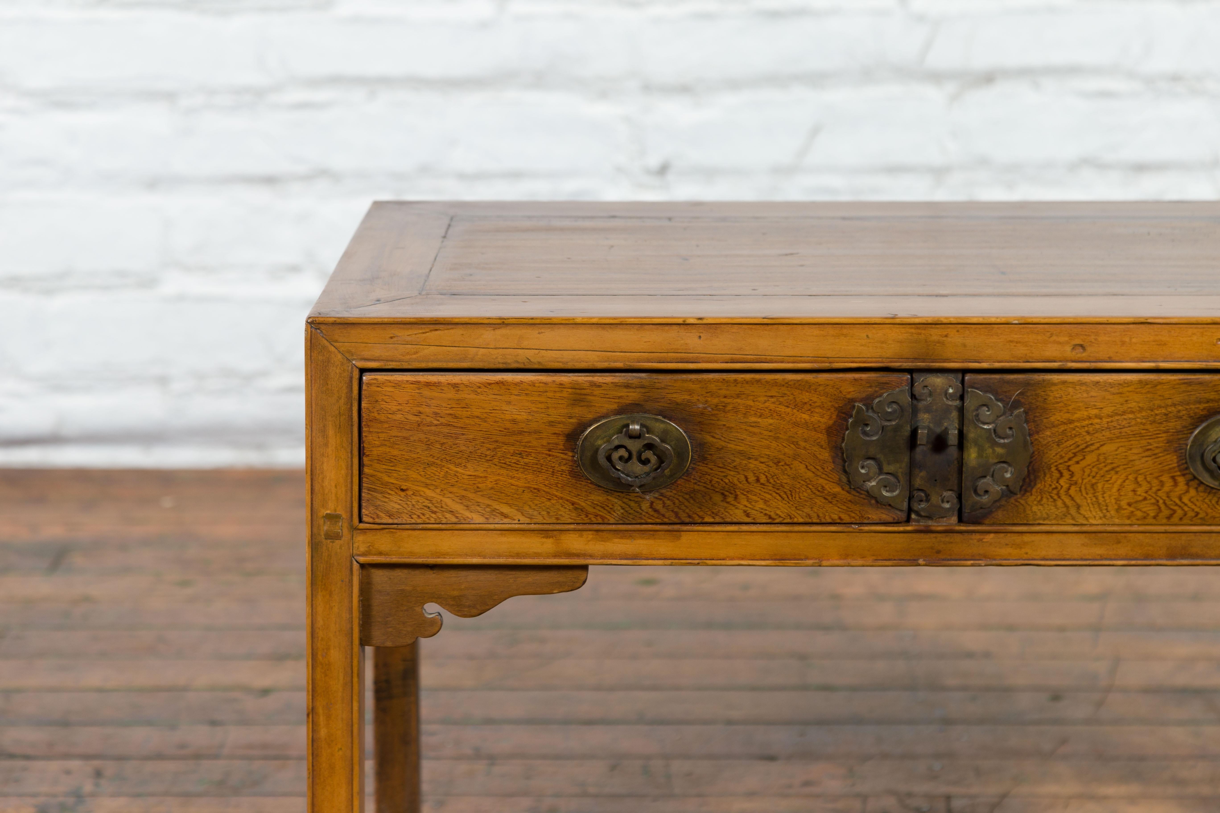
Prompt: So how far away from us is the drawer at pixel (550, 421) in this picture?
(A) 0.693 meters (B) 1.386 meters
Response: B

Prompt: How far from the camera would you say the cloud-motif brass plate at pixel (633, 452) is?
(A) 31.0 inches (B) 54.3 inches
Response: B

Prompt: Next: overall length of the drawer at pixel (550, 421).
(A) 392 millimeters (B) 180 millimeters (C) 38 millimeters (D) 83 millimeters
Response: A

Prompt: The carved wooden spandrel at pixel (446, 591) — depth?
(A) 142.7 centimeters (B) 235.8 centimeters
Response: A

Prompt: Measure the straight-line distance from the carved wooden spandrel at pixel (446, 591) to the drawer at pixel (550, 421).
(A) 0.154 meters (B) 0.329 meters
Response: A

